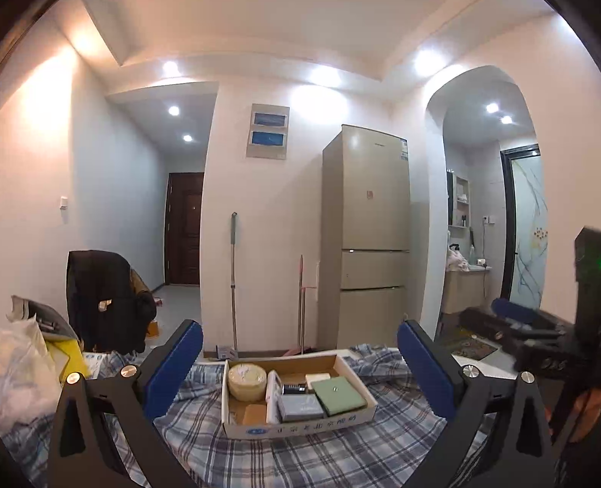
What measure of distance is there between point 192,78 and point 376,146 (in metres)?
1.736

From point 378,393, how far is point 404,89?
2367 mm

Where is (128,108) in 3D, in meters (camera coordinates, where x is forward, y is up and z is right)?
(1.830, 1.612, -1.999)

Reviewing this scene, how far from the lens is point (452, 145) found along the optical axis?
7.441 ft

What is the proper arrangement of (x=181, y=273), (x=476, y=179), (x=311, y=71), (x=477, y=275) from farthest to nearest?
(x=181, y=273) > (x=476, y=179) > (x=477, y=275) > (x=311, y=71)

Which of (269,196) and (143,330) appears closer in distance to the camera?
(143,330)

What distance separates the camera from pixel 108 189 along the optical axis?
1878mm

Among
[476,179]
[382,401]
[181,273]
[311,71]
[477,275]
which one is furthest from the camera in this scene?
[181,273]

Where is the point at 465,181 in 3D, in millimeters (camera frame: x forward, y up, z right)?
(2274, 790, 2009)

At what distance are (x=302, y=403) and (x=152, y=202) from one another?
397.3 centimetres

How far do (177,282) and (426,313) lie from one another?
411.6cm

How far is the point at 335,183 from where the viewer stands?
156.1 centimetres

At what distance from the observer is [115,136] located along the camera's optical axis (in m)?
1.797

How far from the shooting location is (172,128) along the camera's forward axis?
2.619m

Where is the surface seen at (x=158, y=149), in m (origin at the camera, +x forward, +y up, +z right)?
(3.217, 1.624, -2.409)

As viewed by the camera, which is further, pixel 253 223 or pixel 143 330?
pixel 253 223

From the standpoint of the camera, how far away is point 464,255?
227.4cm

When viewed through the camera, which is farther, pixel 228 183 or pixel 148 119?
pixel 148 119

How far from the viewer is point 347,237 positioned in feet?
4.643

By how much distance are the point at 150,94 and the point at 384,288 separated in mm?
2732

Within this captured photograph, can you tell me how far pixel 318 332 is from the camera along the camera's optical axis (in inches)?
71.62

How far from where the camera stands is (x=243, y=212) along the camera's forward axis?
1.743 meters

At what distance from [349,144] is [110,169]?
2.452 metres
